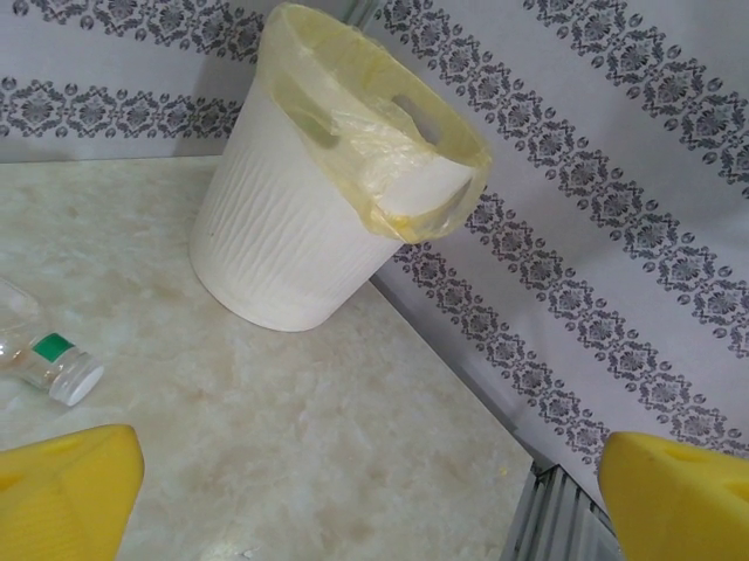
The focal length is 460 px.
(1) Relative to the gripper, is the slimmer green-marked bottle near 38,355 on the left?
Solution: Yes.
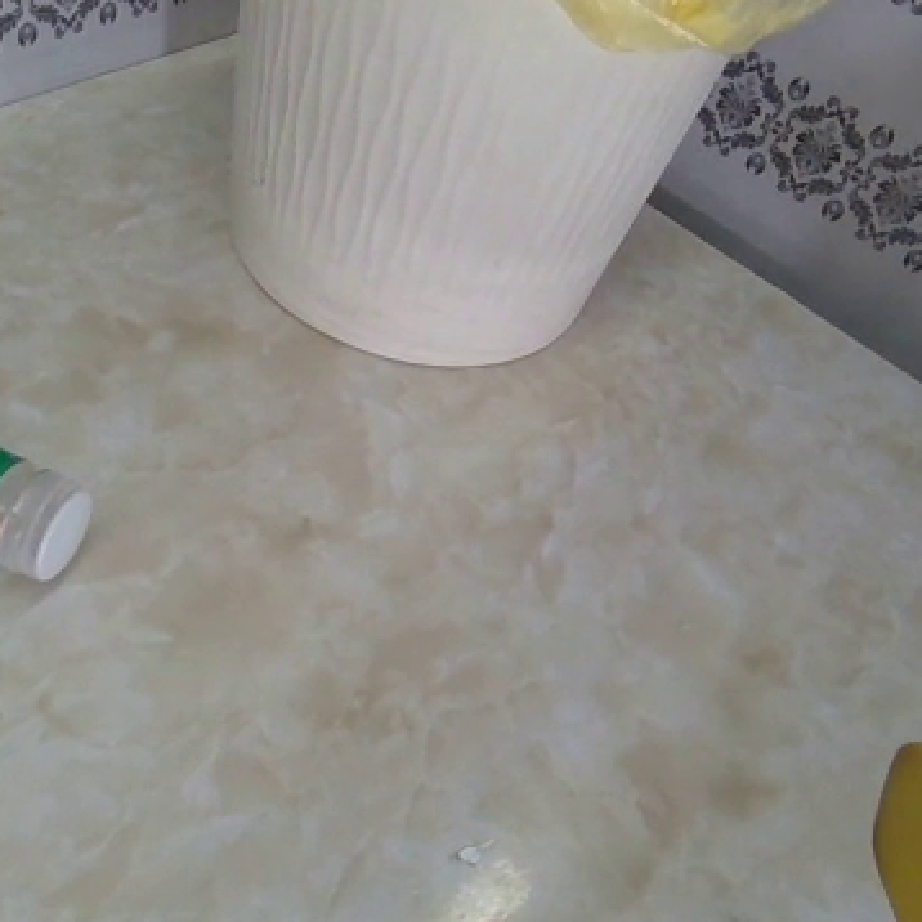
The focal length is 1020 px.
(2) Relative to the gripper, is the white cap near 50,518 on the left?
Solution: Yes.
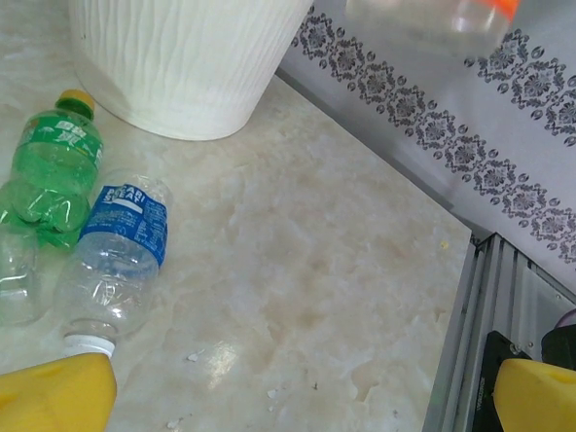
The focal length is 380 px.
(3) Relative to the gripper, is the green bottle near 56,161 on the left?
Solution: Yes.
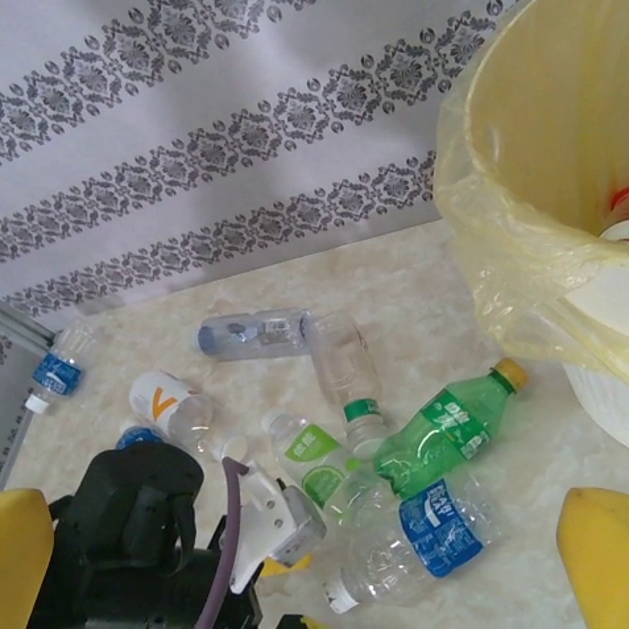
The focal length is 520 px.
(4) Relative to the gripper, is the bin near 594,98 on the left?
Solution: No.
